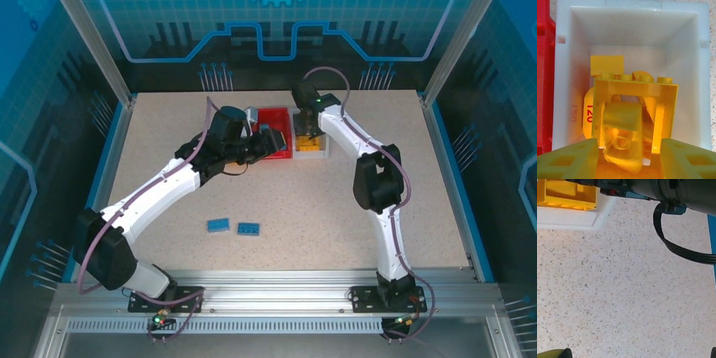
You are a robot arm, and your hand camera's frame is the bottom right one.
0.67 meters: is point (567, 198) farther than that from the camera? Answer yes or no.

no

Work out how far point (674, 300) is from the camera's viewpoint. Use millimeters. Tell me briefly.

Point (674, 300) has a depth from the camera of 527 millimeters.

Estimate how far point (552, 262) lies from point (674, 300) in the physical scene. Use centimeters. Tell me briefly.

Taking depth into account, point (674, 300) and point (552, 262) are 26.7 centimeters apart.

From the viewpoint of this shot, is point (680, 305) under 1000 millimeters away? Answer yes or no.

yes

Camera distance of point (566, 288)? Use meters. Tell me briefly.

The range from the camera to point (566, 288) is 0.361 meters.

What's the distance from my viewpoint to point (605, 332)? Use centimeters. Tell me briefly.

In camera coordinates, point (605, 332) has a depth of 39.9 centimeters.

